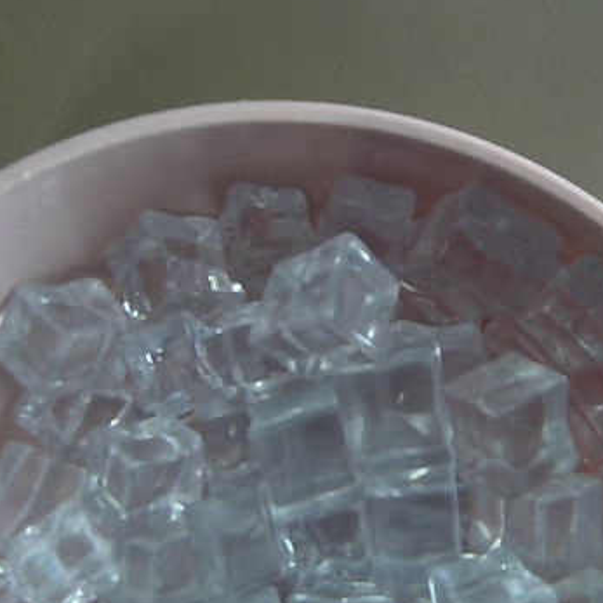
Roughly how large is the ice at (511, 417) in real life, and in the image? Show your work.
True span ≈ 3.0 cm
Edges: (500, 357), (524, 488)
Span in the image = √((524 − 500)² + (488 − 357)²) = 133 px
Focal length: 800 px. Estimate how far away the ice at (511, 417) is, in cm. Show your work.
Distance from the camera = focal length × true span / span in the image = 800 × 3.0 / 133 = 18.0 cm
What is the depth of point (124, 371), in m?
0.189
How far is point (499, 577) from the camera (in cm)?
16.4
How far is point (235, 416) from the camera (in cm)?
18.9
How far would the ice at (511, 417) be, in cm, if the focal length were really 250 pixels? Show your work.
Distance from the camera = focal length × true span / span in the image = 250 × 3.0 / 133 = 5.6 cm
